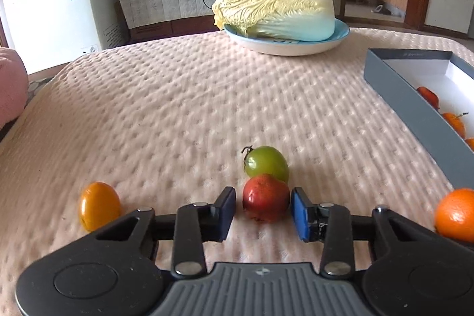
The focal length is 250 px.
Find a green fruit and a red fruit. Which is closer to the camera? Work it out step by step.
Green fruit: pixel (266, 163), depth: about 16.8 cm
Red fruit: pixel (266, 202), depth: about 14.5 cm
Comparison: 14.5 < 16.8
Closer to the camera: red fruit
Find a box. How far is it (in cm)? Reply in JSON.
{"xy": [399, 84], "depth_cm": 23.3}
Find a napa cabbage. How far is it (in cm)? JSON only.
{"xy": [274, 12], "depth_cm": 34.4}
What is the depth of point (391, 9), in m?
2.63
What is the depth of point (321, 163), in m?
0.20
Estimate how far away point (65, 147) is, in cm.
20.8
